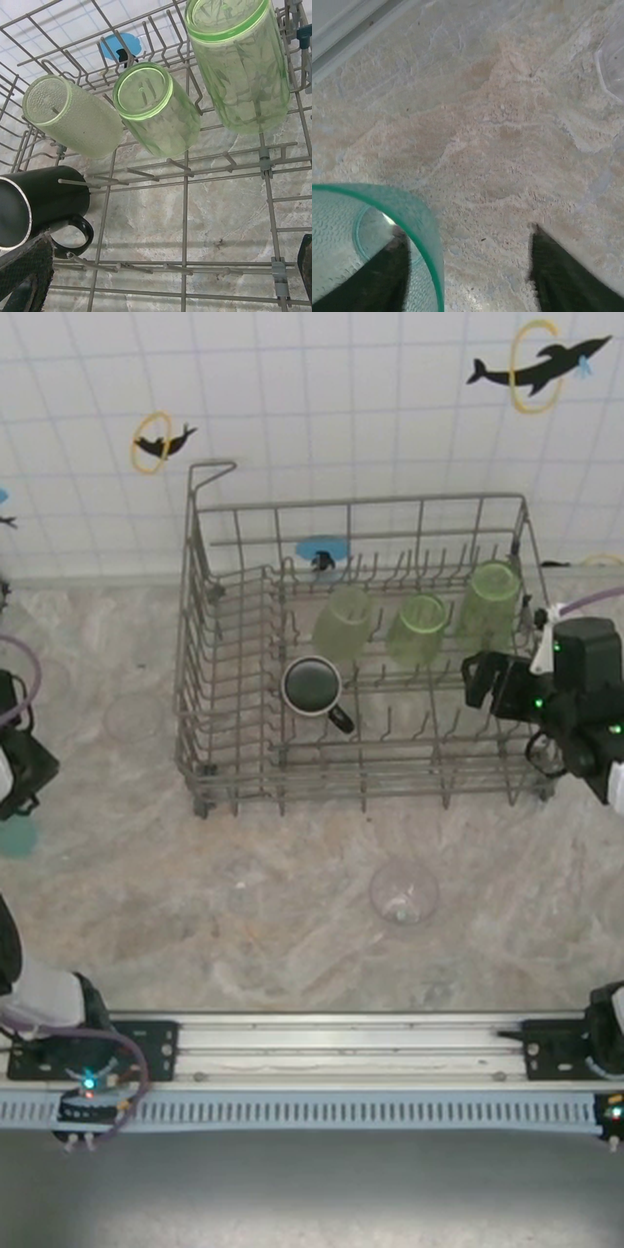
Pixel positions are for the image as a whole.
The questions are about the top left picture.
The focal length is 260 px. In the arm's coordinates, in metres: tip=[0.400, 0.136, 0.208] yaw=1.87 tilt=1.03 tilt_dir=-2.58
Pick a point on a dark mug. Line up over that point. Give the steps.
Dark mug: pixel (24, 205)
Where the gripper would land: (253, 282)
Offset right in the image ≈ -0.198 m
Offset up in the image ≈ 0.067 m
Image right, in the arm's axes = (cos(yaw), sin(yaw)) = (cos(1.87), sin(1.87)) = (-0.295, 0.956)
Image up, in the arm's axes = (-sin(yaw), cos(yaw)) = (-0.956, -0.295)
Move = offset right × image right + offset up × image up = -0.198 × (-0.295, 0.956) + 0.067 × (-0.956, -0.295) = (-0.006, -0.209) m
Target = tip + move = (0.400, 0.136) + (-0.006, -0.209) = (0.394, -0.073) m
Length of the move = √((-0.006)² + (-0.209)²) = 0.209 m
Lined up before moving (within 0.02 m)? 0.209 ≥ 0.02, so no
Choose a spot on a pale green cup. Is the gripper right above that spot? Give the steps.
Pale green cup: pixel (73, 115)
Where the gripper would land: (253, 282)
Offset right in the image ≈ -0.141 m
Offset up in the image ≈ 0.152 m
Image right, in the arm's axes = (cos(yaw), sin(yaw)) = (cos(1.87), sin(1.87)) = (-0.295, 0.956)
Image up, in the arm's axes = (-sin(yaw), cos(yaw)) = (-0.956, -0.295)
Move = offset right × image right + offset up × image up = -0.141 × (-0.295, 0.956) + 0.152 × (-0.956, -0.295) = (-0.104, -0.180) m
Target = tip + move = (0.400, 0.136) + (-0.104, -0.180) = (0.296, -0.044) m
Length of the move = √((-0.104)² + (-0.180)²) = 0.208 m
Lined up (within 0.02 m)? 0.208 ≥ 0.02, so no
